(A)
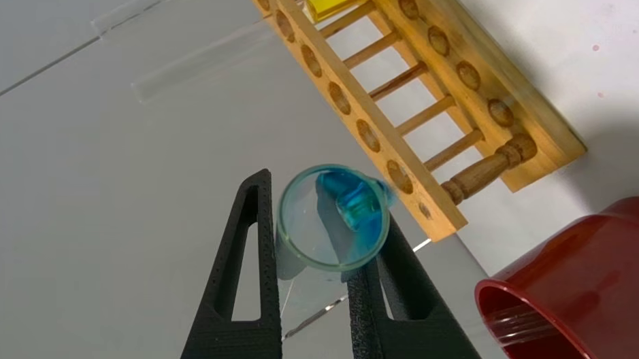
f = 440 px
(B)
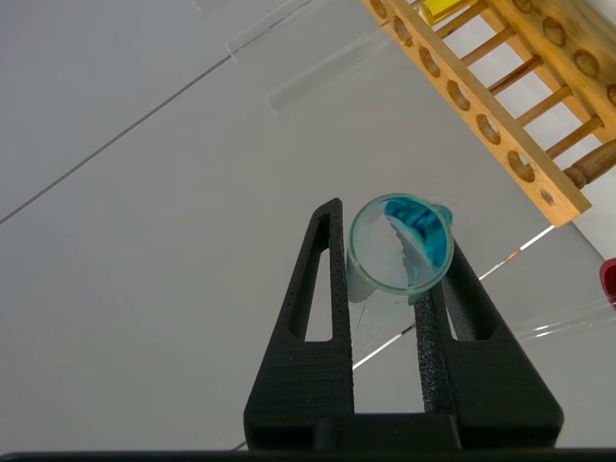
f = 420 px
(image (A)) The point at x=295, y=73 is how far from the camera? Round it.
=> around 49 centimetres
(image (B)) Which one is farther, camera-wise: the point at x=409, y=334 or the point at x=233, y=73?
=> the point at x=233, y=73
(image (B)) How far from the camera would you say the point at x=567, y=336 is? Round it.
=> around 39 centimetres
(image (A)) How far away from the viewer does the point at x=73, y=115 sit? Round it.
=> around 47 centimetres
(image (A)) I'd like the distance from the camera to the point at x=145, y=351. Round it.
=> around 41 centimetres
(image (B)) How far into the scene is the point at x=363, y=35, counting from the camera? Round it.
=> around 49 centimetres
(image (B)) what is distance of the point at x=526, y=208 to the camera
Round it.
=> around 42 centimetres
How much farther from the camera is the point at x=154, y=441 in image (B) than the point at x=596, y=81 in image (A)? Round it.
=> 26 centimetres
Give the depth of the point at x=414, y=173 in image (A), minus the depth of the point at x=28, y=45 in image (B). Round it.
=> -36 centimetres
